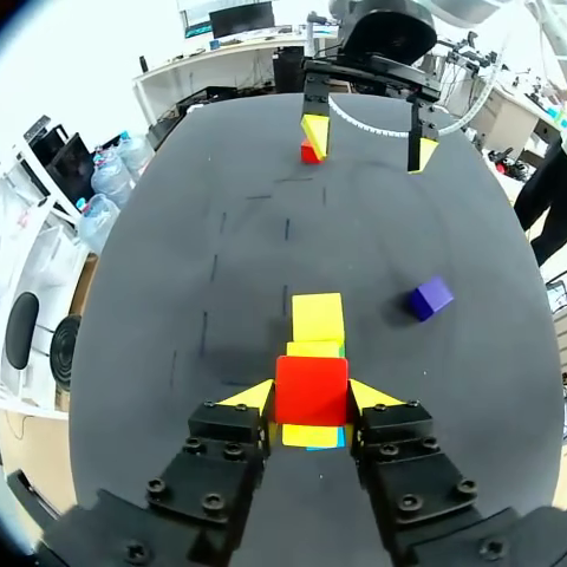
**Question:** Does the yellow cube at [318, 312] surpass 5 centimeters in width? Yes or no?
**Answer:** no

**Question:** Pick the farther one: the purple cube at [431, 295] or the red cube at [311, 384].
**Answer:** purple cube

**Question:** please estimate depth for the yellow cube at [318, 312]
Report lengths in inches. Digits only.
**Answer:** 6.0

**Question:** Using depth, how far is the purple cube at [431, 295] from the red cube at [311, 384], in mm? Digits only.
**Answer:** 172

